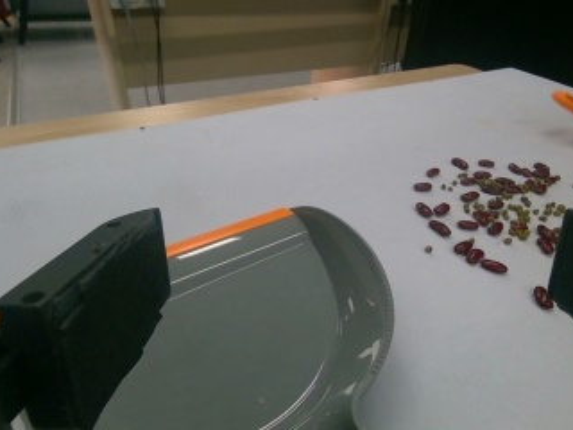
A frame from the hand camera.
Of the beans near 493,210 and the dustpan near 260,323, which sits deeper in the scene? The beans
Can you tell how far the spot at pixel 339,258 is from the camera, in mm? Approximately 219mm
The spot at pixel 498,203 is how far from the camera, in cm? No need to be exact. Approximately 29cm
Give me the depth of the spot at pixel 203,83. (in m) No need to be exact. Approximately 1.52m
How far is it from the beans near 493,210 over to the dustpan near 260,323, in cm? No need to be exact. Approximately 20cm
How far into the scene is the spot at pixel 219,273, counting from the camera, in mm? Approximately 220mm
